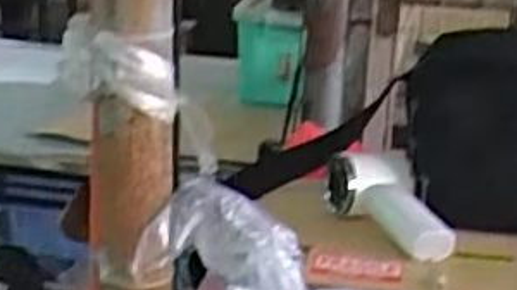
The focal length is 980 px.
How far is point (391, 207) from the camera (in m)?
0.870
